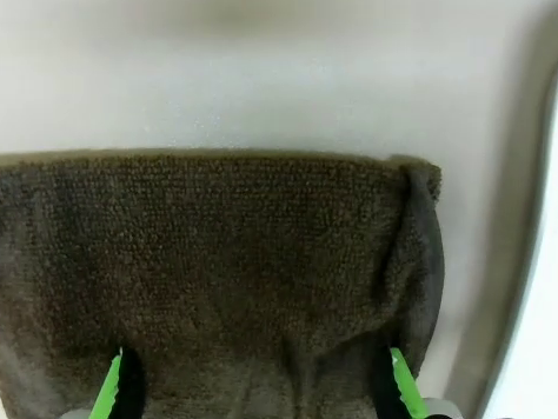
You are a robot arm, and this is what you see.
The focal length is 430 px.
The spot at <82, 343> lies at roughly 12 centimeters from the camera.
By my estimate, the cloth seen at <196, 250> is 12 centimeters from the camera.
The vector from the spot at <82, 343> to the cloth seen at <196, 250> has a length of 5 centimeters.
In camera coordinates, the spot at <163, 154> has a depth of 12 centimeters.
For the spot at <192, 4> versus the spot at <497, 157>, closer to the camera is the spot at <192, 4>.
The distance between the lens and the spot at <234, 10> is 11 centimeters.
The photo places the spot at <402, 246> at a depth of 13 centimeters.
